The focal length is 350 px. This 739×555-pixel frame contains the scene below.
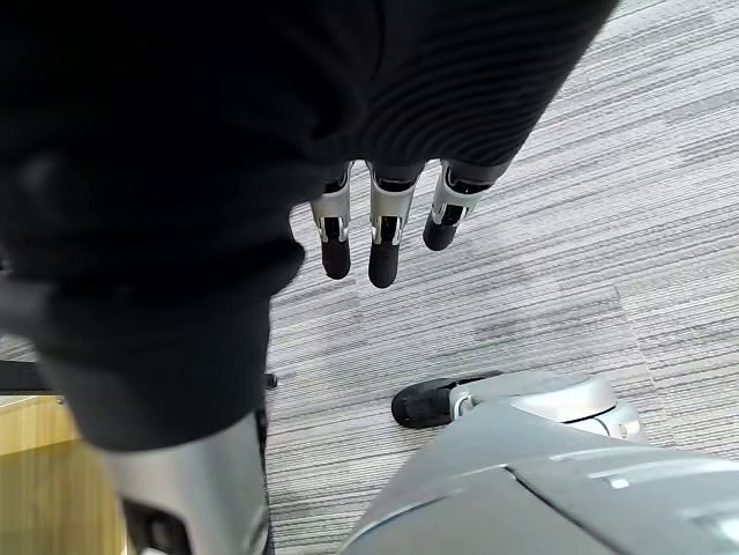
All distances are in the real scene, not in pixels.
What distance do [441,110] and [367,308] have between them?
1.736ft

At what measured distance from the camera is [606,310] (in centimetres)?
47.8

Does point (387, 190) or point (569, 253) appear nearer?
point (387, 190)

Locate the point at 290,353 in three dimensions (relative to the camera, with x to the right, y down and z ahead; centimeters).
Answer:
(-12.2, 11.1, 61.5)

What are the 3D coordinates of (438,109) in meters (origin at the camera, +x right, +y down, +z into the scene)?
(0.014, -0.031, 0.060)

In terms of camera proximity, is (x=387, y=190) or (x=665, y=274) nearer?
(x=387, y=190)

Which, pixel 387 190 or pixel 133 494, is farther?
pixel 387 190

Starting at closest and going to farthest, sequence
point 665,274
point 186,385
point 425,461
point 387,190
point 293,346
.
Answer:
point 186,385
point 387,190
point 425,461
point 665,274
point 293,346

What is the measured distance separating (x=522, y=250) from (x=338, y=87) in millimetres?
542

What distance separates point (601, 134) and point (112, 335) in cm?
66.6

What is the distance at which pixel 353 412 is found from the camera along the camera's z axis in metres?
0.560

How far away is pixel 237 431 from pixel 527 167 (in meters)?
0.607

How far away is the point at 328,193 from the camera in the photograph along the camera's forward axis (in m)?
0.116

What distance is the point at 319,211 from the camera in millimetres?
131

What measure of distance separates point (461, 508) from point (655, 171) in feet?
1.943

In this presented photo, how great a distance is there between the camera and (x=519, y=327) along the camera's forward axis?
1.669 ft

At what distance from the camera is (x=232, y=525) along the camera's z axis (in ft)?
0.200

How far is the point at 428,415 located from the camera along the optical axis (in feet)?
1.662

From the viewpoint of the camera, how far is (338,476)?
547mm

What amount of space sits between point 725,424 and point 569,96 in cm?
50.2

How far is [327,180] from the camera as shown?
0.065m

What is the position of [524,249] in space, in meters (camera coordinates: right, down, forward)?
(0.250, -0.062, 0.527)

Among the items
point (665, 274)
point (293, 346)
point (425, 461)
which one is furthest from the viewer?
point (293, 346)
